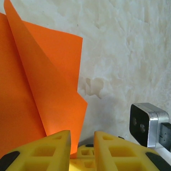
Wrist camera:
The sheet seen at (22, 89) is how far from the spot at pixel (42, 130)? 1.8 inches.
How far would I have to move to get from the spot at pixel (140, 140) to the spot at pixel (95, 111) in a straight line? 2.6 inches.
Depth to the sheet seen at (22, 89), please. 4.6 inches.
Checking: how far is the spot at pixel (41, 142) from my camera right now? 2.9 inches.
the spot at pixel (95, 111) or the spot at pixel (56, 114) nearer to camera The spot at pixel (56, 114).
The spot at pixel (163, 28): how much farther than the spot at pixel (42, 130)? 8.9 inches.
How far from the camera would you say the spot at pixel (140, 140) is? 6.2 inches.
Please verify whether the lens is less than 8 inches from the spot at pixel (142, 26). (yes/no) No.
